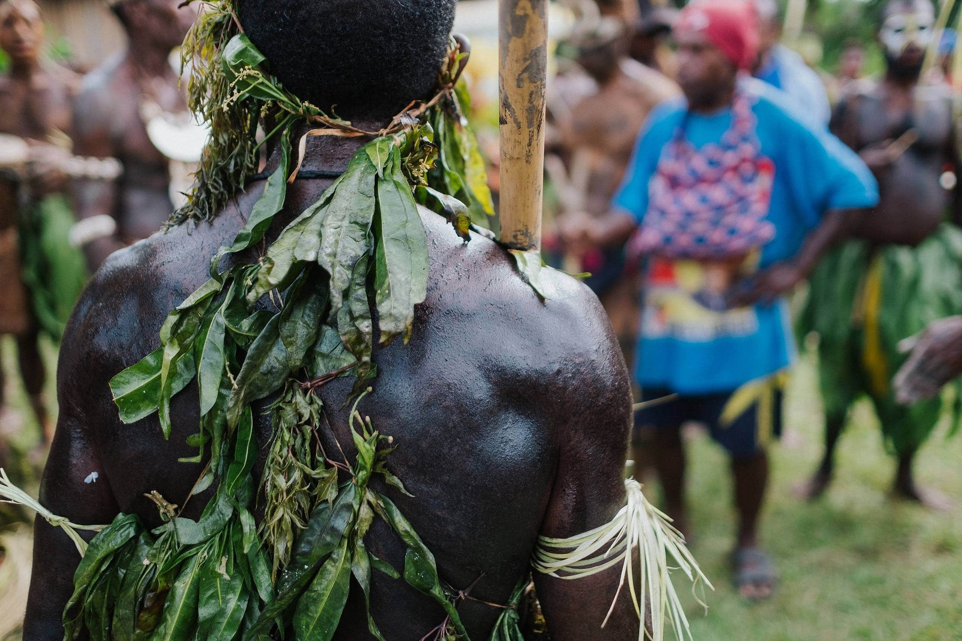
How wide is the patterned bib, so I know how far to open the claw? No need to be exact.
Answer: 0.3m
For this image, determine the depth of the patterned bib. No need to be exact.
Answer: 2.8m
